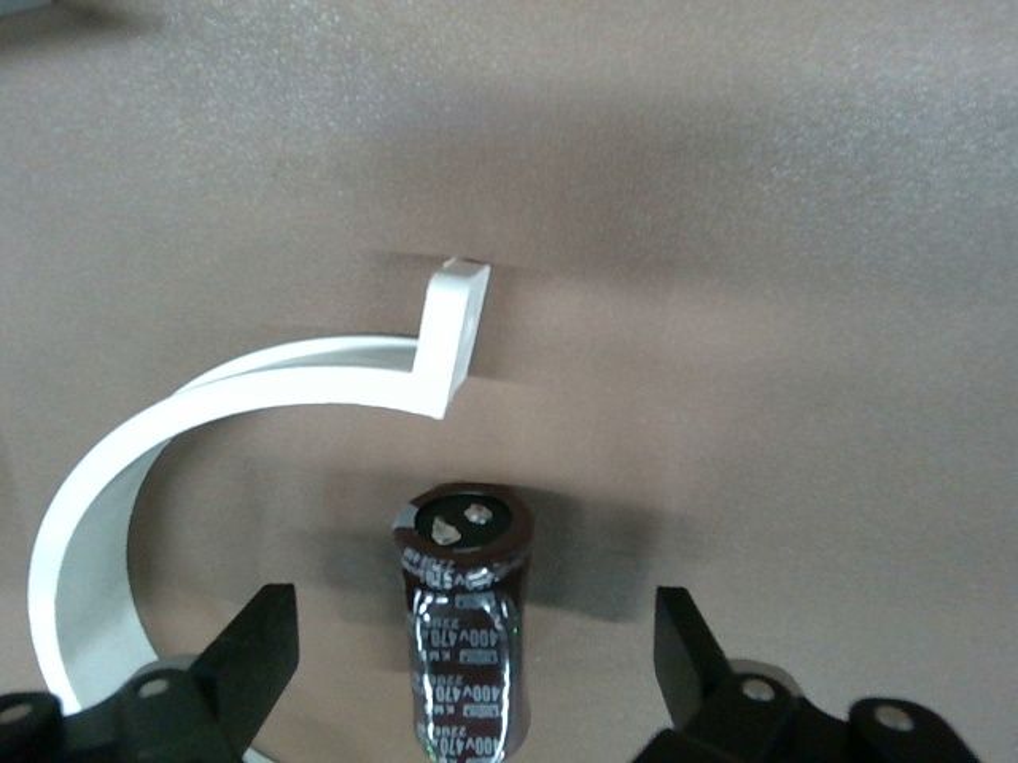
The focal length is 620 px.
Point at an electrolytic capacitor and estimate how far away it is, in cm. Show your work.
Pixel: (465, 622)
Opposite edges: (407, 623), (522, 623)
Size in the image = 522 - 407 = 115 px
Physical size ≈ 2.4 cm
Depth = focal length × physical size / size in the image = 620 × 2.4 / 115 = 12.9 cm
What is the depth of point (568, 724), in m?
0.175
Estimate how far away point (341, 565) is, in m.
0.158
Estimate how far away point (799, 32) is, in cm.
10.6
